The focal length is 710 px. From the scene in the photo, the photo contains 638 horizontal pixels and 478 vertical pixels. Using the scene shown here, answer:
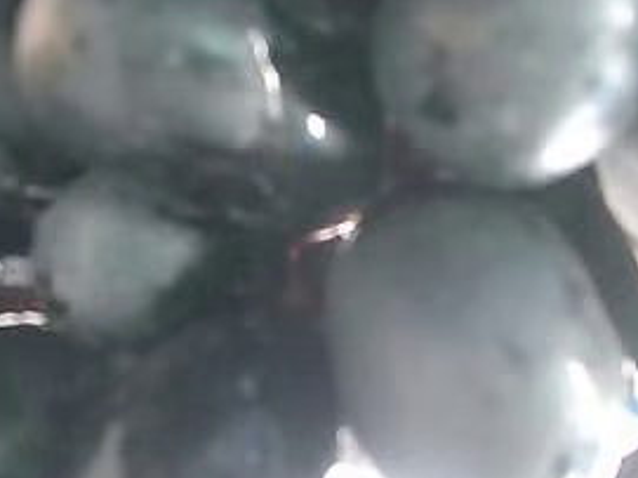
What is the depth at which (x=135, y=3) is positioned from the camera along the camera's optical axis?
66 mm

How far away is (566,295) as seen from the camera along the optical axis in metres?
0.077

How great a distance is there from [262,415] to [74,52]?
41mm

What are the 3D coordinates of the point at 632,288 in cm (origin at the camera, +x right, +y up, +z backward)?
(3.8, -0.5, -9.1)

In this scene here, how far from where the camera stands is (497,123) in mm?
67

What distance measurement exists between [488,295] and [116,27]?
0.046 meters

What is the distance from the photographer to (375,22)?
72 millimetres

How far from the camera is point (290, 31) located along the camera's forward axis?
0.068 meters

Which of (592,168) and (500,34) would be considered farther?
(592,168)

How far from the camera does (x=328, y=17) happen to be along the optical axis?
72 mm

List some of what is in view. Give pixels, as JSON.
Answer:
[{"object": "round grapes", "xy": [198, 85]}]

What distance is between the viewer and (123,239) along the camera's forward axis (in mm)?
76

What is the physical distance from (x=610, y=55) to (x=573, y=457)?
1.54 inches

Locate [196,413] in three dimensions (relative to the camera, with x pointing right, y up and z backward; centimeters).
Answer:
(-1.2, -1.7, -7.3)

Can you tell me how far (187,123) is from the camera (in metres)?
0.068
